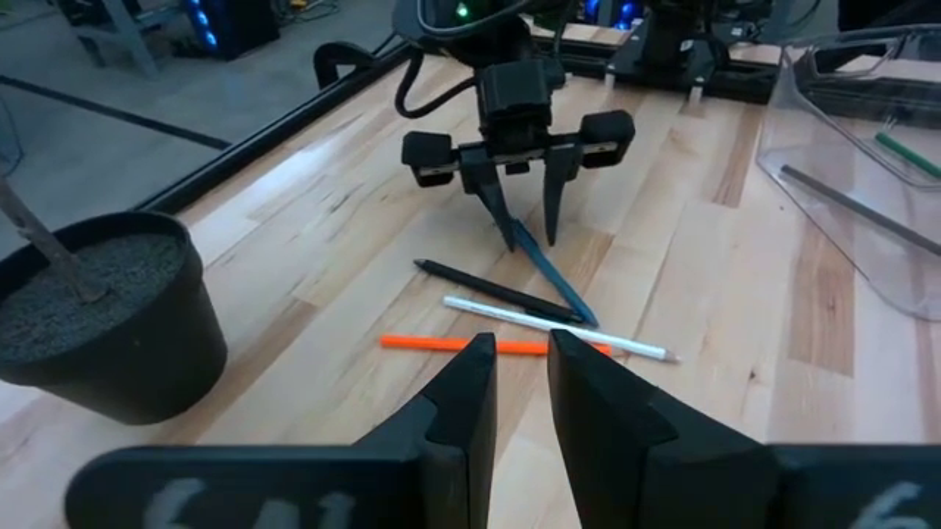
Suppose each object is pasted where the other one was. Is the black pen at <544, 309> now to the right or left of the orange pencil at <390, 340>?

left

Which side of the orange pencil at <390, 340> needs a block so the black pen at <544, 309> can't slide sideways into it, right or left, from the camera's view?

right

